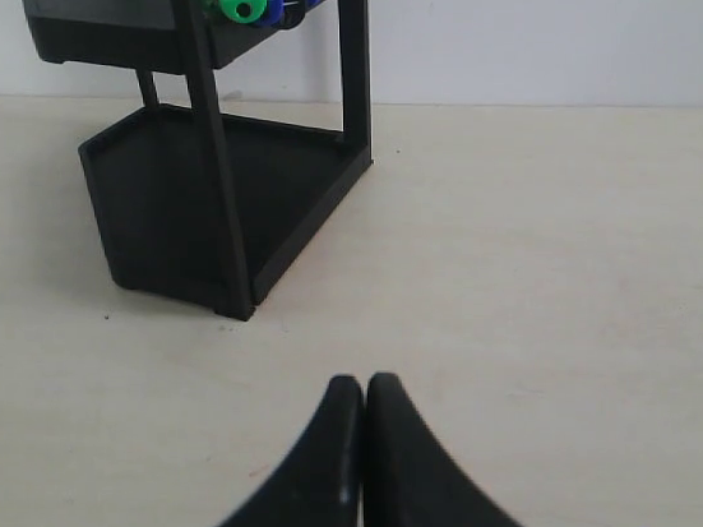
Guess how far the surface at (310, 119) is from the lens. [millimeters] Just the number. 658
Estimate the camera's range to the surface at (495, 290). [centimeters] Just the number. 41.6
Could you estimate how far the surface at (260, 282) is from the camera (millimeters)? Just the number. 407
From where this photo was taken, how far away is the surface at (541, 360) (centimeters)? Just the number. 36.3
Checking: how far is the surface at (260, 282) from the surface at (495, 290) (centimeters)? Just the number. 15.4
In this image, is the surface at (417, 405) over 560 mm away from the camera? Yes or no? No
